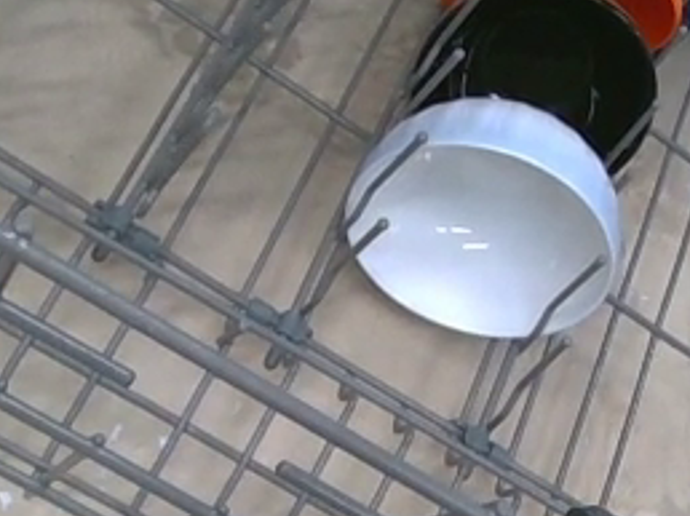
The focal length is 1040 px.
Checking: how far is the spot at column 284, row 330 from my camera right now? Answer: 18.7 inches
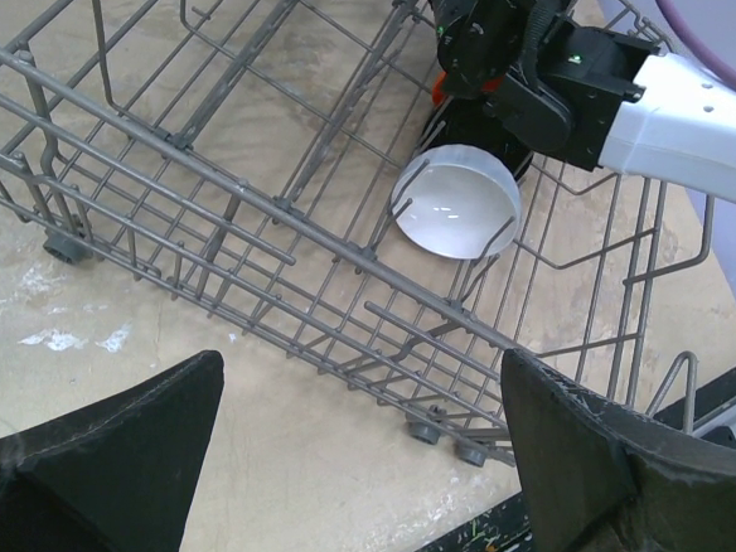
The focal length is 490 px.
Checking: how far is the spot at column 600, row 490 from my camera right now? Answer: 3.1 inches
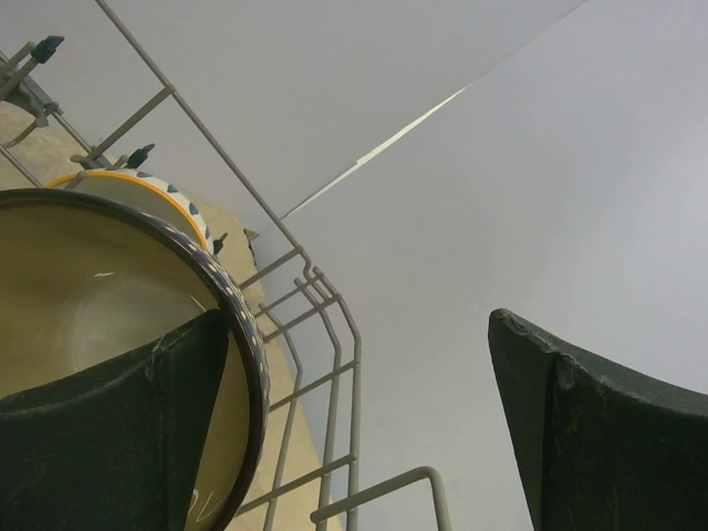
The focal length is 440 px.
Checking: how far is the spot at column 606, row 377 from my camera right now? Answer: 3.4 inches
